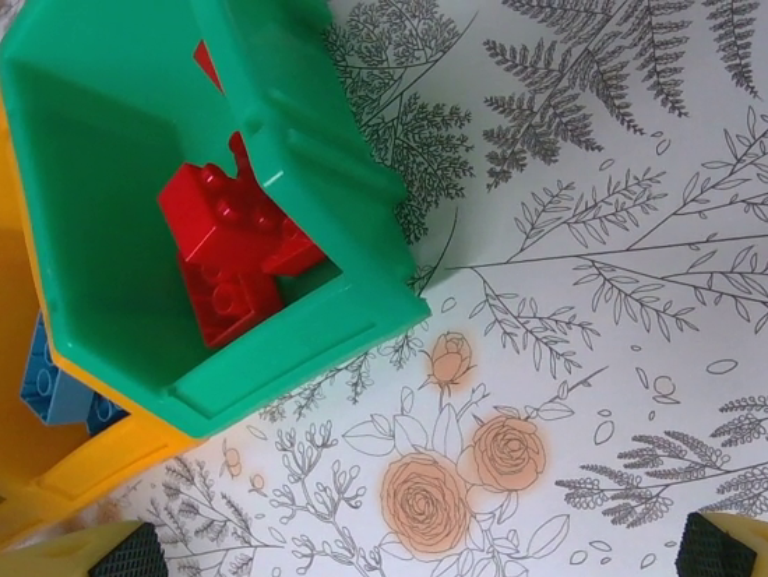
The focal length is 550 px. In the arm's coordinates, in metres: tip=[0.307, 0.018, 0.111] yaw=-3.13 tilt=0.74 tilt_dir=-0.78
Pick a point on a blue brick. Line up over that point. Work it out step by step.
Blue brick: pixel (55, 394)
Going straight down, the gripper lands at: (584, 458)
Offset right in the picture: about -0.225 m
Offset up in the picture: about 0.021 m
Picture right, in the arm's axes = (cos(yaw), sin(yaw)) = (cos(-3.13), sin(-3.13)) = (-1.000, -0.012)
Picture up, in the arm's axes = (-sin(yaw), cos(yaw)) = (0.012, -1.000)
Move = offset right * picture right + offset up * picture up = -0.225 * (-1.000, -0.012) + 0.021 * (0.012, -1.000) = (0.225, -0.018) m
Target = tip + move = (0.307, 0.018) + (0.225, -0.018) = (0.532, 0.000) m
Distance to move = sqrt(0.225^2 + (-0.018)^2) = 0.226 m
Lined up before moving (within 0.02 m)? 0.226 >= 0.02, so no
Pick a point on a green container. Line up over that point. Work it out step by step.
Green container: pixel (111, 104)
Going straight down, the gripper lands at: (584, 458)
Offset right in the picture: about -0.203 m
Offset up in the picture: about 0.157 m
Picture right, in the arm's axes = (cos(yaw), sin(yaw)) = (cos(-3.13), sin(-3.13)) = (-1.000, -0.012)
Picture up, in the arm's axes = (-sin(yaw), cos(yaw)) = (0.012, -1.000)
Move = offset right * picture right + offset up * picture up = -0.203 * (-1.000, -0.012) + 0.157 * (0.012, -1.000) = (0.205, -0.155) m
Target = tip + move = (0.307, 0.018) + (0.205, -0.155) = (0.512, -0.137) m
Distance to move = sqrt(0.205^2 + (-0.155)^2) = 0.257 m
Lined up before moving (within 0.02 m)? 0.257 >= 0.02, so no
